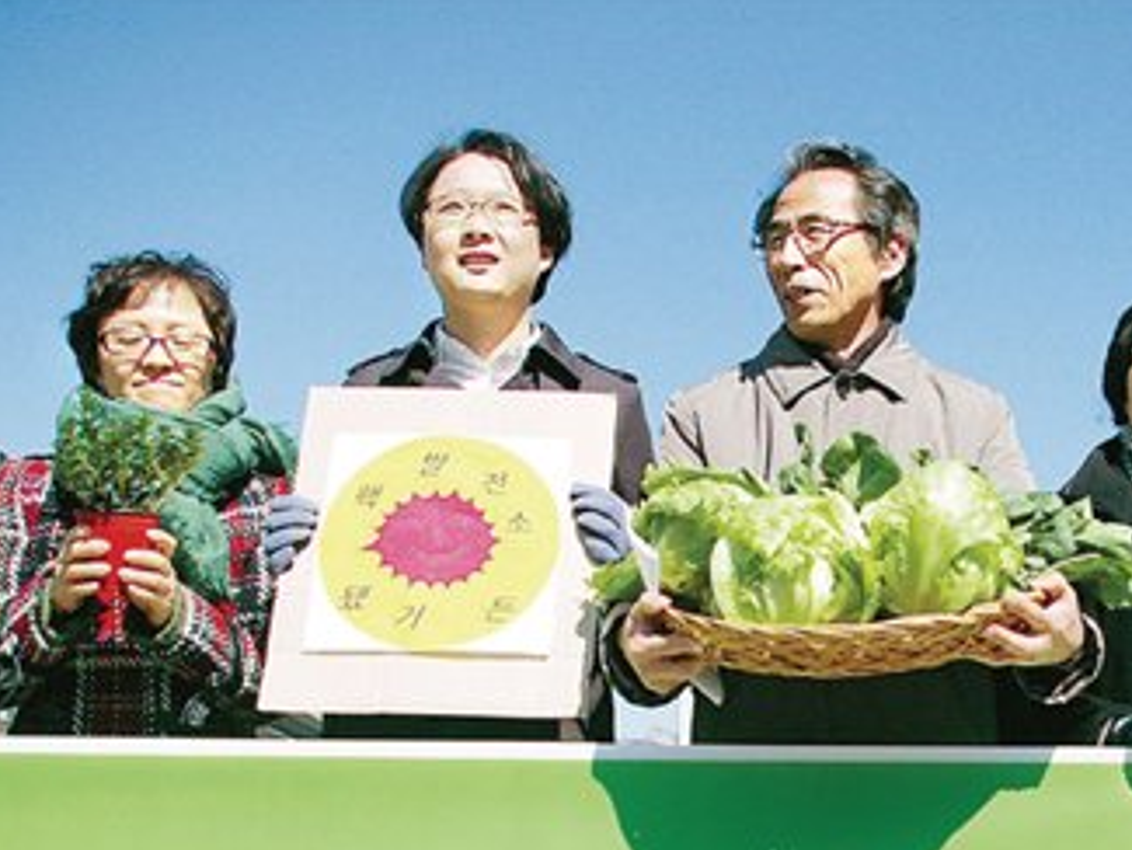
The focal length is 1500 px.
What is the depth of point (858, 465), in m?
3.119
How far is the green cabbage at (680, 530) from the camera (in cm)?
303.7
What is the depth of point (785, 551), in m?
2.902
